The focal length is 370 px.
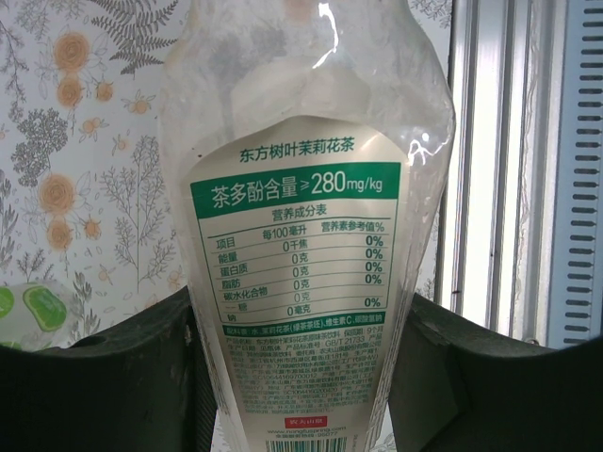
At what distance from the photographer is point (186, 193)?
0.07 m

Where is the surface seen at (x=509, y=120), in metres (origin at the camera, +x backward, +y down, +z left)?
(-0.315, -0.092, -0.182)

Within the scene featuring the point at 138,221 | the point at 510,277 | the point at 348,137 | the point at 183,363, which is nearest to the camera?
the point at 348,137

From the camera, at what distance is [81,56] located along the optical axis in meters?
0.37

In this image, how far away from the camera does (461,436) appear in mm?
70

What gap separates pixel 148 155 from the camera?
0.36 m

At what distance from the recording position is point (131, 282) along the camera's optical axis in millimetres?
366

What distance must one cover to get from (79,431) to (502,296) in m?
0.34

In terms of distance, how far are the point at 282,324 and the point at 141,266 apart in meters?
0.32

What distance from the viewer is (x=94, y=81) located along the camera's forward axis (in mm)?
372

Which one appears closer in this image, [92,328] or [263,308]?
[263,308]

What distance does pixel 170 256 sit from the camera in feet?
1.18

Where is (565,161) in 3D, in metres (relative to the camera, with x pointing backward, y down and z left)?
(-0.309, -0.055, -0.226)

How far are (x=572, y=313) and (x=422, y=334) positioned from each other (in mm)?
305

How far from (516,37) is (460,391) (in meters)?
0.35

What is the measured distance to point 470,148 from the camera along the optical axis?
0.32m

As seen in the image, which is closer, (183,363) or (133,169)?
(183,363)

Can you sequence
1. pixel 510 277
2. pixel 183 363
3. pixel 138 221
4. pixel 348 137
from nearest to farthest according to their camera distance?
pixel 348 137 → pixel 183 363 → pixel 510 277 → pixel 138 221

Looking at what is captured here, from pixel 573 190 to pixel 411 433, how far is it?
304mm

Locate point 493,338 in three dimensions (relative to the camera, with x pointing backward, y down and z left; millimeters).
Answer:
(-76, 23, -41)

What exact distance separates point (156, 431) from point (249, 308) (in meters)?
0.03

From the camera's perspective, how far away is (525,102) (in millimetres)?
313

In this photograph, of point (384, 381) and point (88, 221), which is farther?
point (88, 221)
